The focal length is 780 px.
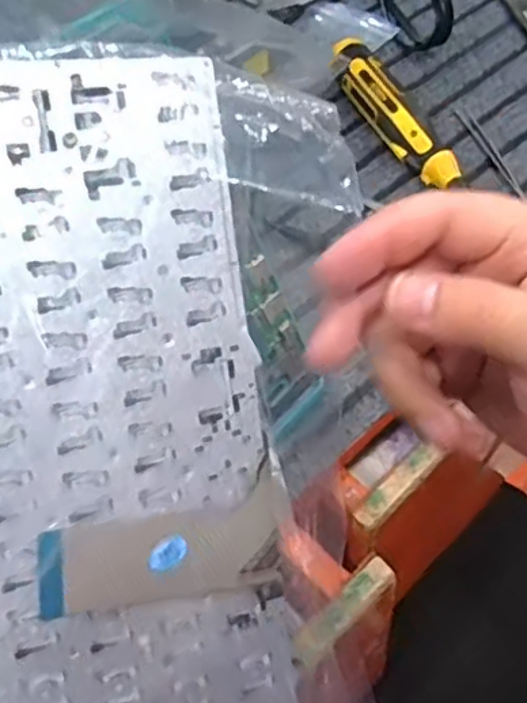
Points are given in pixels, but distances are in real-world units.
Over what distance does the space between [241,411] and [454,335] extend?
0.07 metres

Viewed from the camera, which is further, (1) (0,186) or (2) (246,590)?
(2) (246,590)

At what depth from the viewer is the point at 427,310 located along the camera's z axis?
0.25 meters

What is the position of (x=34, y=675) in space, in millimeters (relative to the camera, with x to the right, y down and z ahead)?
(-61, 87, 223)

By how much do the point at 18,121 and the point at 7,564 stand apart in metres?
0.12

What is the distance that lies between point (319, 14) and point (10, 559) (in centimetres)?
61.5

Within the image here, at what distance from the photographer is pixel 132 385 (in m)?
0.22

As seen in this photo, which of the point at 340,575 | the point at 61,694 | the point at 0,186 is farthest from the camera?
the point at 340,575

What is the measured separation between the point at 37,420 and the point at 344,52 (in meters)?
0.49

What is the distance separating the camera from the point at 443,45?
673 mm

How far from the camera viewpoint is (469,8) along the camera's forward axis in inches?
28.08

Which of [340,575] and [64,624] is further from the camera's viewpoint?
[340,575]

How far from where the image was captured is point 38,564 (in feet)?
0.72

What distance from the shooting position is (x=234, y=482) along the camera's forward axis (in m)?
0.23

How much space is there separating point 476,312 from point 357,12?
21.53 inches

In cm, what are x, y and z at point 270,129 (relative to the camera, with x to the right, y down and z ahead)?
(0.6, -16.4, 57.3)

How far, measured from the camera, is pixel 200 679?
23.8 cm

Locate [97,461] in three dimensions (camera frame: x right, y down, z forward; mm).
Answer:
(-44, 30, 220)

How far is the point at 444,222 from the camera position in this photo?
253 millimetres

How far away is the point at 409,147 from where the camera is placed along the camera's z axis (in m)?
0.57

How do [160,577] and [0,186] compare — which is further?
[160,577]

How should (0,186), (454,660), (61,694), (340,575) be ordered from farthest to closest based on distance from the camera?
(454,660) → (340,575) → (61,694) → (0,186)

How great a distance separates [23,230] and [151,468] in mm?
73
